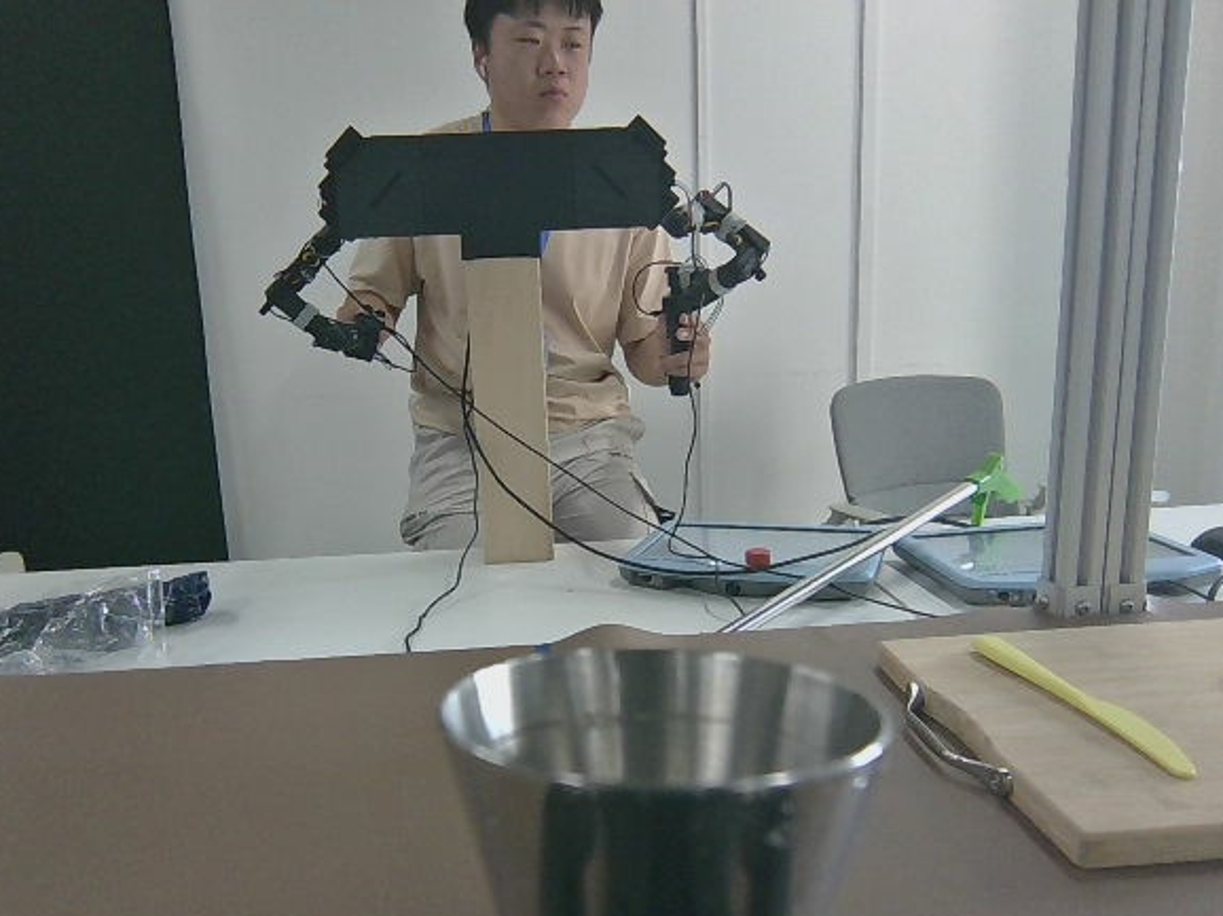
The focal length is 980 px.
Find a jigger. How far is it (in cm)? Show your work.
Pixel: (614, 898)
Opposite edges: (477, 832), (853, 832)
Size in pixels = 853 − 477 = 376 px
Actual size ≈ 8.5 cm
Depth = focal length × actual size / size in pixels = 980 × 8.5 / 376 = 22.2 cm
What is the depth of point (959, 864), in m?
0.421
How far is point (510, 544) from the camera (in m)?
1.305
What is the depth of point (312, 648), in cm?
102.6
